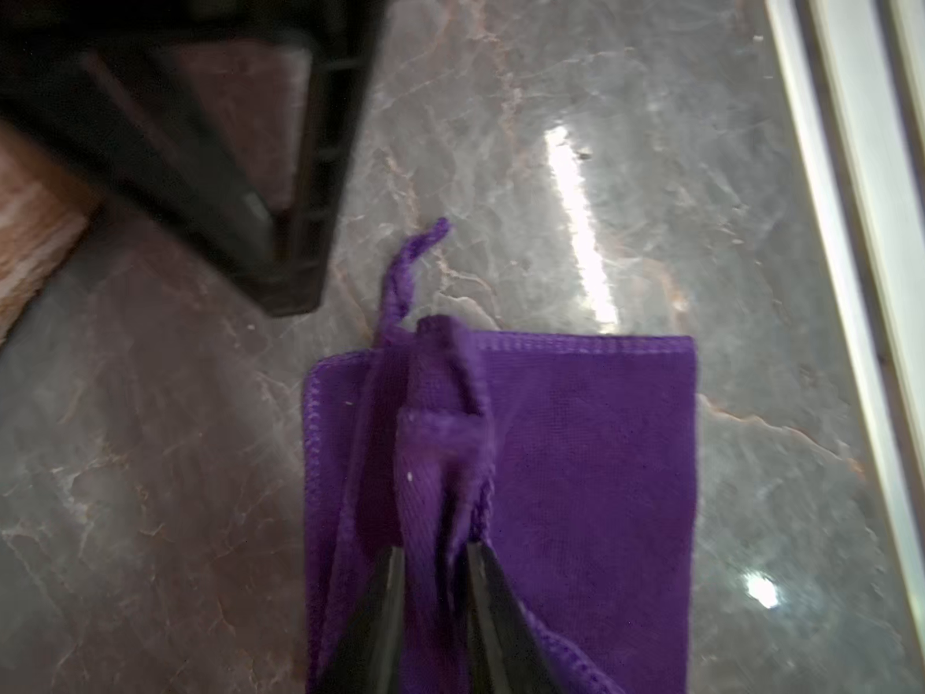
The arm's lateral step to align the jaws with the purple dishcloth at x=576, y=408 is 5.4 cm to the right.
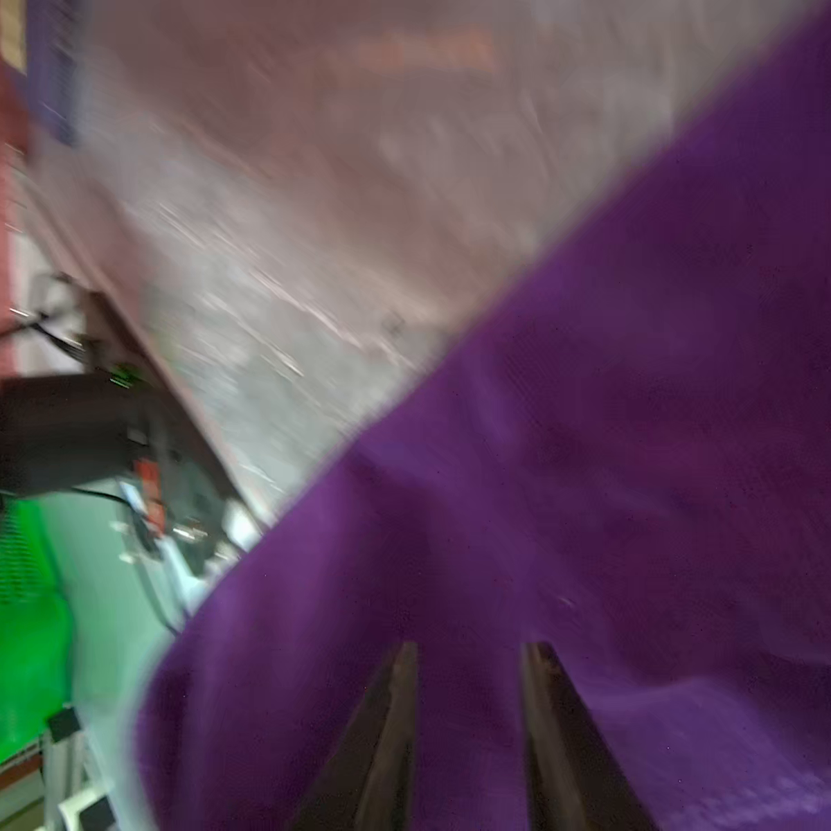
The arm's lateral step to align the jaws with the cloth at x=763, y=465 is 6.1 cm to the right.
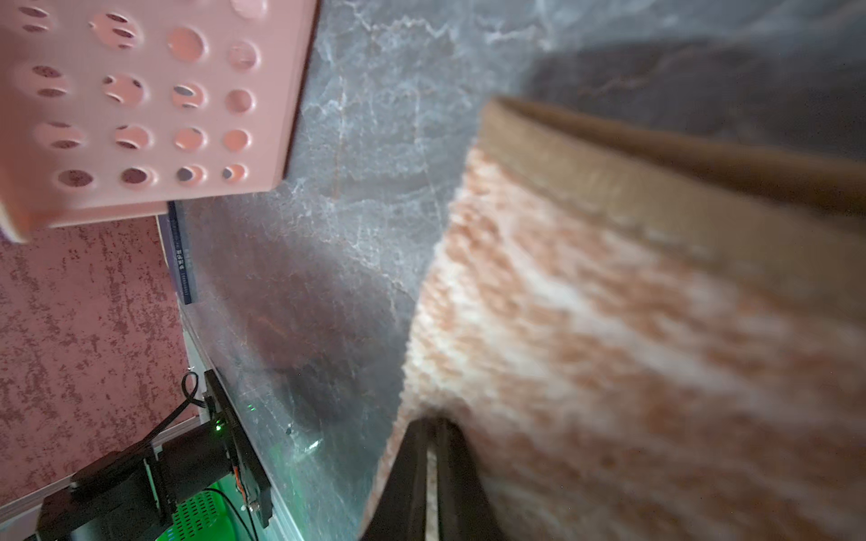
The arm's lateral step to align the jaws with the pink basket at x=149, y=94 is 9.1 cm to the left.
